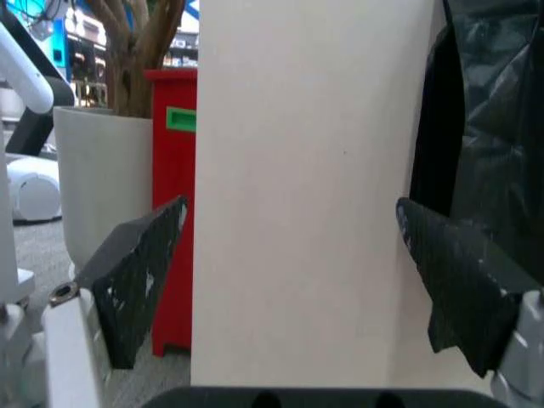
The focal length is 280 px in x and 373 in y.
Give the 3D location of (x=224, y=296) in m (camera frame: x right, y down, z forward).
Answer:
(-0.094, 0.137, 0.564)

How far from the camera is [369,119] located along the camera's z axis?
0.475m

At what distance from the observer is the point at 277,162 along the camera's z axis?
1.670ft

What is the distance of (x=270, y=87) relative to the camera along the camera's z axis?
0.490 meters

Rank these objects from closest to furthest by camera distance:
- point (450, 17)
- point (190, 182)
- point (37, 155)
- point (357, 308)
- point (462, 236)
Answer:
point (462, 236) → point (450, 17) → point (357, 308) → point (190, 182) → point (37, 155)

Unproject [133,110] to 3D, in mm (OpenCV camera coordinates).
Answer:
(-436, -226, 866)

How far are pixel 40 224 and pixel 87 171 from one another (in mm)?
1002

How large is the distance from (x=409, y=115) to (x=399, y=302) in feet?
0.840

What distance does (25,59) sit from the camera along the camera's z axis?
4.712 feet

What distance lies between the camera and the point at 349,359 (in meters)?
0.547

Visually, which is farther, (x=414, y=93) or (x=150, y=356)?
(x=150, y=356)

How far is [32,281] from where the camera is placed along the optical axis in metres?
0.857

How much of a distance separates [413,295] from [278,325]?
261 mm

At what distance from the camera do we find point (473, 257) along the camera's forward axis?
82 millimetres

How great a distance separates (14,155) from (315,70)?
174.5 centimetres

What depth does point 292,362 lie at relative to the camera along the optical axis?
565mm

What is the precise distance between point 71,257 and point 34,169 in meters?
0.871

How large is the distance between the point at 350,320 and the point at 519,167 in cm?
32.3

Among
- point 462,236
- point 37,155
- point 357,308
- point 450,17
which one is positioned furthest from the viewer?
point 37,155

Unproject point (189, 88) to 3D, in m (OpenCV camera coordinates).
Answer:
(-0.196, -0.211, 0.659)

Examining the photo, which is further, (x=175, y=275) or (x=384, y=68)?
(x=175, y=275)

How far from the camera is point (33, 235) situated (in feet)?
4.348

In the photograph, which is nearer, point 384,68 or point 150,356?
point 384,68
